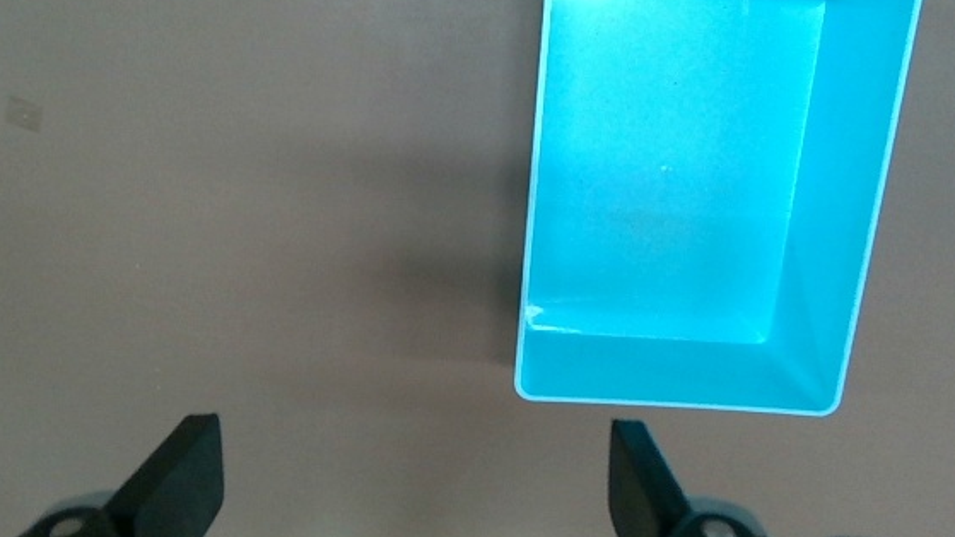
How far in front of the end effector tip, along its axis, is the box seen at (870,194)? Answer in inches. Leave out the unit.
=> 11.8
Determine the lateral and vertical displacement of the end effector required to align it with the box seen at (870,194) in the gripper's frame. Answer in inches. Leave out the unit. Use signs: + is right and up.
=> (11.8, 1.0)
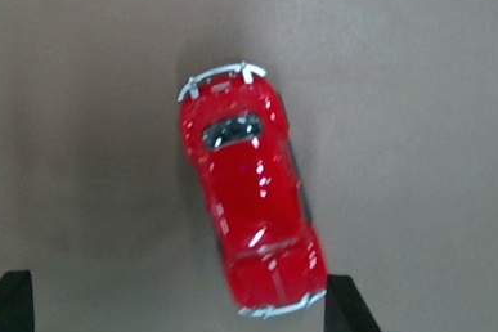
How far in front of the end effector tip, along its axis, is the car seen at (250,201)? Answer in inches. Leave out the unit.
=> 1.7
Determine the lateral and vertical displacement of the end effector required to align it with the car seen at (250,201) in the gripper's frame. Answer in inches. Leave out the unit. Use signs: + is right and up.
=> (1.0, 0.6)
